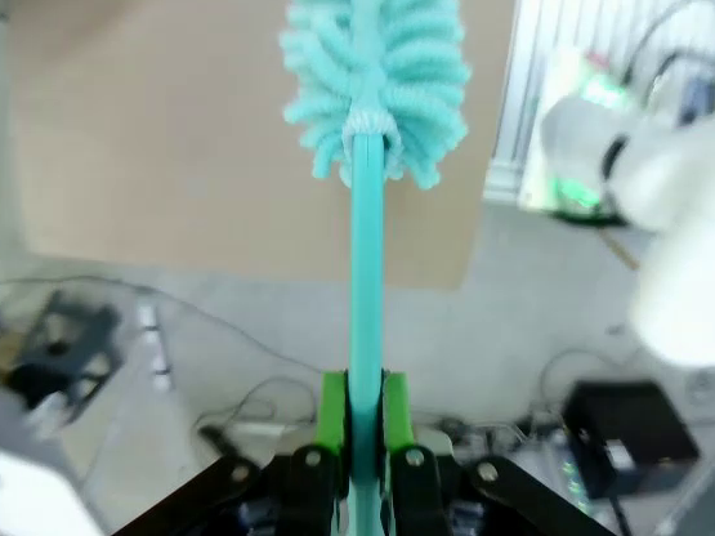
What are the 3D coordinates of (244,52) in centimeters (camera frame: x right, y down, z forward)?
(-11.7, -22.4, 44.0)

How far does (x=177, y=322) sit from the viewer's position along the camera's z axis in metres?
1.69

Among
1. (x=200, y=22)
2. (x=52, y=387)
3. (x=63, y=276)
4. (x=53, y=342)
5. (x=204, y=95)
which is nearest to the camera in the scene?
(x=200, y=22)

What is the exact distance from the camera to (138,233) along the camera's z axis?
1.781 feet

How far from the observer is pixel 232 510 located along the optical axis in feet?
0.29

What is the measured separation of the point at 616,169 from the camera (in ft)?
1.41

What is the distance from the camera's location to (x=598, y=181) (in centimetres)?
48.4

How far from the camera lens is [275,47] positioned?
0.44 meters

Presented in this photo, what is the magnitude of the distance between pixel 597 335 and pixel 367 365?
5.964 feet

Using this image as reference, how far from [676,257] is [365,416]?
12.35 inches

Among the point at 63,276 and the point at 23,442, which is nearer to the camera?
the point at 63,276

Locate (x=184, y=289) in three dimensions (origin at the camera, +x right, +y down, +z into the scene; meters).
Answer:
(-0.623, 0.077, 1.612)

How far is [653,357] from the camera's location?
5.702ft

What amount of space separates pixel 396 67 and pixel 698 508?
12.198ft

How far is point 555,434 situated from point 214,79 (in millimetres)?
2035

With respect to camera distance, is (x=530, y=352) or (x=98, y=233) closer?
(x=98, y=233)

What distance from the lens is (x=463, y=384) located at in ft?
5.84

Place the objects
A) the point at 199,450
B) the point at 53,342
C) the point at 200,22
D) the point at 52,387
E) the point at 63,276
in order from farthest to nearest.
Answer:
the point at 199,450
the point at 53,342
the point at 63,276
the point at 52,387
the point at 200,22

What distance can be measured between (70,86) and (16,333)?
1.89 meters

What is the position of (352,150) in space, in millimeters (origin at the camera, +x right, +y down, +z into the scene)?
(-2, -35, 136)

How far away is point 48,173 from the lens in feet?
1.65

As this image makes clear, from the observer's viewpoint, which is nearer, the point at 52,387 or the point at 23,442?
the point at 52,387

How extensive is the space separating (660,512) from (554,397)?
185.1 centimetres
